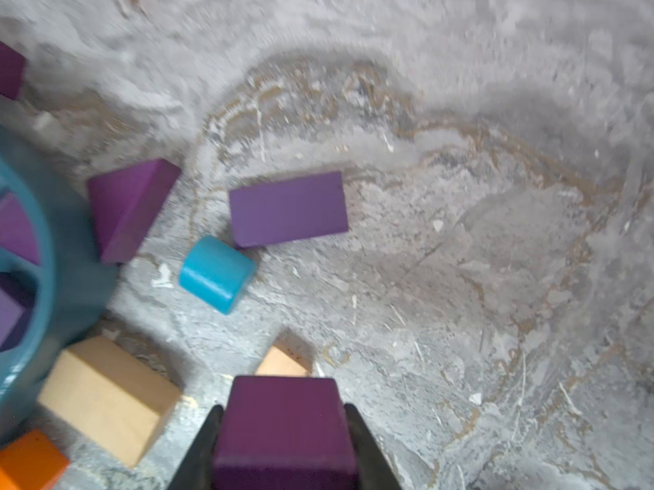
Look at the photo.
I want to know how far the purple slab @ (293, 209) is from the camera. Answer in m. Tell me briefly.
0.172 meters or so.

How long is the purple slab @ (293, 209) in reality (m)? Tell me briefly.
close to 0.059 meters

